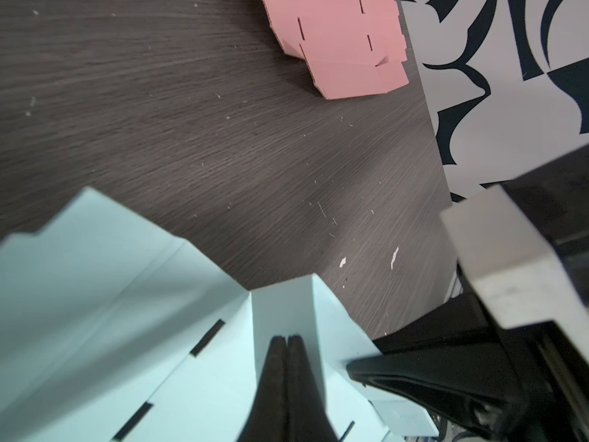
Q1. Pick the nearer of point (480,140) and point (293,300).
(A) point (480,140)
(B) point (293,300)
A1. (B) point (293,300)

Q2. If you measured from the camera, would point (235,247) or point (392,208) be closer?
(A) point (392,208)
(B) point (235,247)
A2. (B) point (235,247)

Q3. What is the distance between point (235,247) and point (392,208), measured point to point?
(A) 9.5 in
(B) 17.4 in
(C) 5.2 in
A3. (A) 9.5 in

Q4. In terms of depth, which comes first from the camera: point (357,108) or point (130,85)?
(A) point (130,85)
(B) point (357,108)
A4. (A) point (130,85)

